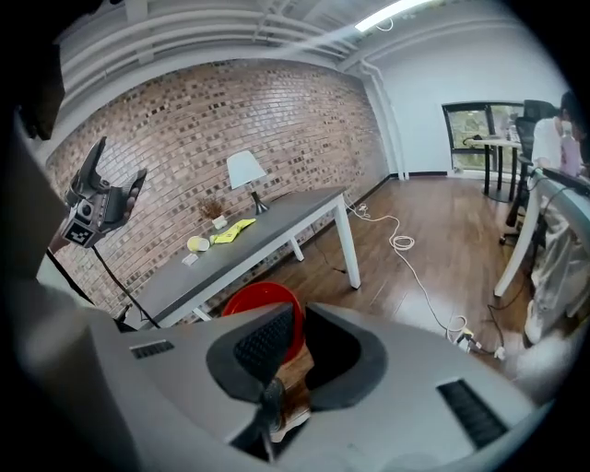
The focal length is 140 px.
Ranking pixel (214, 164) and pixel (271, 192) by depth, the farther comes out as pixel (271, 192).
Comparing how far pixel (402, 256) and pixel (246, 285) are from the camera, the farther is pixel (246, 285).
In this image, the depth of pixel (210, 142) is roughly 96.9 centimetres.
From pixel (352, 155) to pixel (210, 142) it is 196.8 centimetres.
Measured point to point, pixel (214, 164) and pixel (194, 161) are 17.6 centimetres apart.
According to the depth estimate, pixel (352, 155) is 194.1 centimetres from the camera.
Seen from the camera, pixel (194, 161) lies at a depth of 93.7 centimetres.
